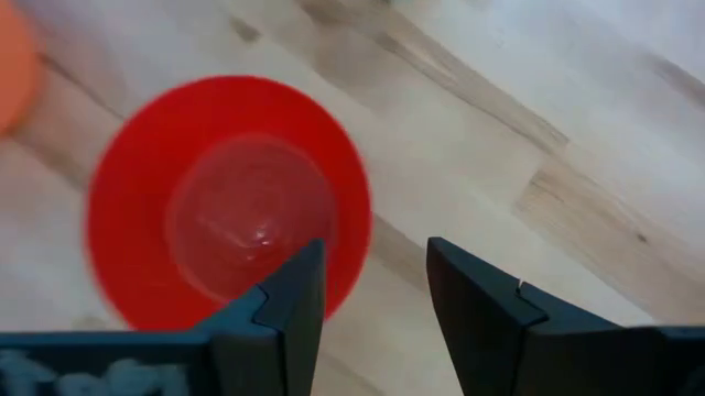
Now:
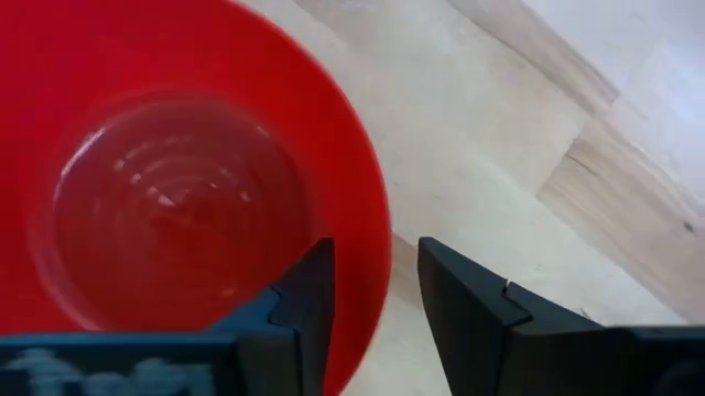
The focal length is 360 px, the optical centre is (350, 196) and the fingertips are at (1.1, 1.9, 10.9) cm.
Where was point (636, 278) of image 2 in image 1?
[601, 278]
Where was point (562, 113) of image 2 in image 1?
[525, 153]
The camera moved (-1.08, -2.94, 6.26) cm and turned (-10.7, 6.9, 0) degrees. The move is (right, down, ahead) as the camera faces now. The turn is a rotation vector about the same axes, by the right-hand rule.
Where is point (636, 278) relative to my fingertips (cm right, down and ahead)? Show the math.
Same point in image 1: (601, 278)
Lens distortion: small
With the camera's turn undone = (601, 278) rotated by (10.7, -6.9, 0) degrees = (536, 206)
Parallax in x = 536 − 636 = -100 px
Pixels from centre = 536 − 350 = 186 px
Depth = (focal length × move right − pixels from centre × move ahead) ÷ parallax = (360 × (-1.08) − 186 × 6.26) ÷ (-100) = (-388.8 − 1164.36) ÷ (-100) = -1553.16 ÷ (-100) = 15.5 cm
Right of the camera ≈ 12.5 cm
Down from the camera ≈ 3.6 cm
From the fingertips = (right, down, depth) − fingertips = (12.5, 3.6, 15.5) − (1.1, 1.9, 10.9) = (11.4, 1.7, 4.6) cm
Between the fingers? no
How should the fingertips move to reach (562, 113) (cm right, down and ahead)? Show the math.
Same point in image 1: (525, 153)
Lens distortion: small
With the camera's turn undone = (525, 153) rotated by (10.7, -6.9, 0) degrees = (480, 86)
Parallax in x = 480 − 562 = -82 px
Pixels from centre = 480 − 350 = 130 px
Depth = (focal length × move right − pixels from centre × move ahead) ÷ parallax = (360 × (-1.08) − 130 × 6.26) ÷ (-82) = (-388.8 − 813.8) ÷ (-82) = -1202.6 ÷ (-82) = 14.7 cm
Right of the camera = (x − centre x) × depth ÷ focal length = (562 − 350) × 14.7 ÷ 360 = 8.7 cm
Down from the camera = (y − centre y) × depth ÷ focal length = (113 − 196) × 14.7 ÷ 360 = -3.4 cm
From the fingertips = (right, down, depth) − fingertips = (8.7, -3.4, 14.7) − (1.1, 1.9, 10.9) = (7.6, -5.3, 3.8) cm
Between the fingers? no
